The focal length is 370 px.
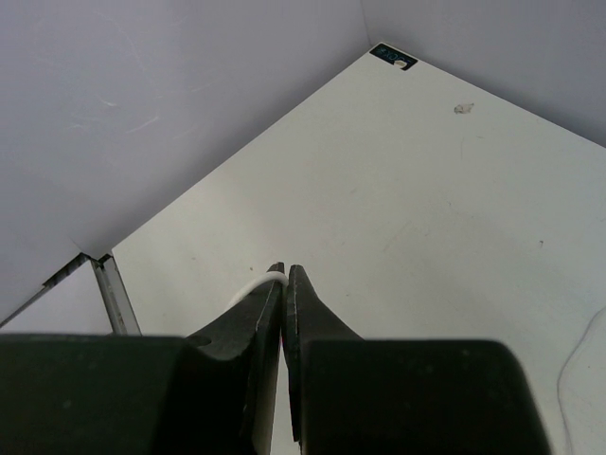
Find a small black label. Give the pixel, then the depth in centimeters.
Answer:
[393,56], 73.9 centimeters

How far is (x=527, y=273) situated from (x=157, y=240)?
606 millimetres

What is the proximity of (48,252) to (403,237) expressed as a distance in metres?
0.65

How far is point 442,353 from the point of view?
3.5cm

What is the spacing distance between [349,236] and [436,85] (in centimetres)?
33.1

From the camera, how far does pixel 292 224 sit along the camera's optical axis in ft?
2.01

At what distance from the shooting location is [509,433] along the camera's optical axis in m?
0.03

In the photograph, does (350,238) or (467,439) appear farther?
(350,238)

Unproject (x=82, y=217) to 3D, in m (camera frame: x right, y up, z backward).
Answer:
(-0.414, 0.029, -0.691)

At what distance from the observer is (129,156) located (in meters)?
0.67

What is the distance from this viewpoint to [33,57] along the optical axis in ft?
1.66

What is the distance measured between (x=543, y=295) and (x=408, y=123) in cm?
34.7

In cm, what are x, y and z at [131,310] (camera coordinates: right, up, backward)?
(-29.9, -13.4, -64.1)

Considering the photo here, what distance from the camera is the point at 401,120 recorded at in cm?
64.6

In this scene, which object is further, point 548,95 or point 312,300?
point 548,95

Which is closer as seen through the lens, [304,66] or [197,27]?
[197,27]

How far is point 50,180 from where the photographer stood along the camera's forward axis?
2.027ft

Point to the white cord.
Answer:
(254, 285)

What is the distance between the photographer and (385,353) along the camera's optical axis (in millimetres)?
35
